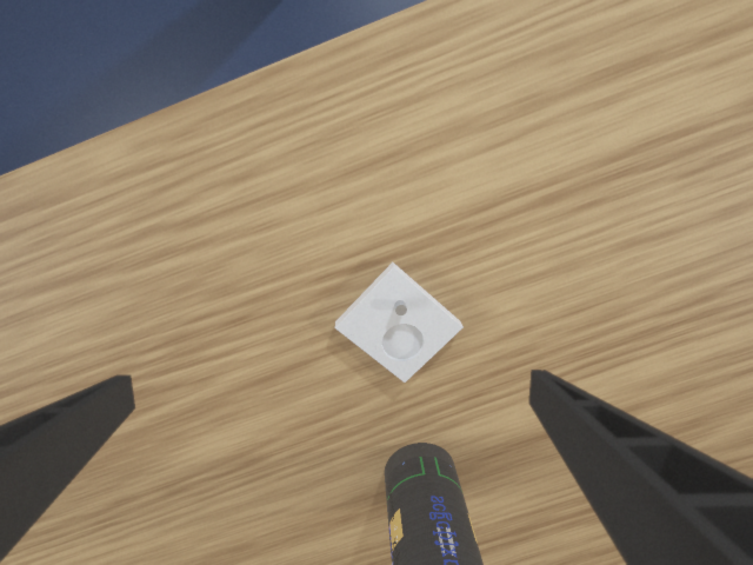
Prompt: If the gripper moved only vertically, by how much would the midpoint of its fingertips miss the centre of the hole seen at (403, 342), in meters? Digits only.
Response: 0.086

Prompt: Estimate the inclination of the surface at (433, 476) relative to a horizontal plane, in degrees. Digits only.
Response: 90

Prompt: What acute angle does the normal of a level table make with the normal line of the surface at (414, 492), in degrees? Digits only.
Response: 90

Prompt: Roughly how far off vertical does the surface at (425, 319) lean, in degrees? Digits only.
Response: 90

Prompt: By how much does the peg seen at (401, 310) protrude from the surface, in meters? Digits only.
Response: 0.008

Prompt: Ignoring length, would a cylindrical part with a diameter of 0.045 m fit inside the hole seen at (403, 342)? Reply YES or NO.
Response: NO.

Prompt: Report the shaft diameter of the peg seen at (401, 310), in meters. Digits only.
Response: 0.007

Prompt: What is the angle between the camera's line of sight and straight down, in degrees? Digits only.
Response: 20

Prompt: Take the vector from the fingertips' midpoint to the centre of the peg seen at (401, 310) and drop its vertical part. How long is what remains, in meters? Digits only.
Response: 0.061

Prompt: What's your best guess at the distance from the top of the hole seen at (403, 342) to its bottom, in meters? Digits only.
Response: 0.003

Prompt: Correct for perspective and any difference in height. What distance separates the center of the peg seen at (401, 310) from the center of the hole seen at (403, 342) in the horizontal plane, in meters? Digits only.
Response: 0.027

